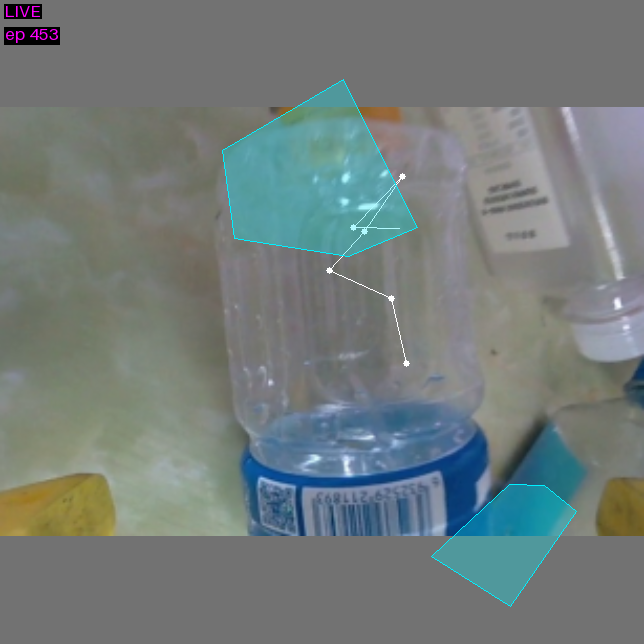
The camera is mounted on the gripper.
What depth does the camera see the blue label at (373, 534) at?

Roughly 101 mm

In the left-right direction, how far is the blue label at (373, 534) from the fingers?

Right by 4 mm

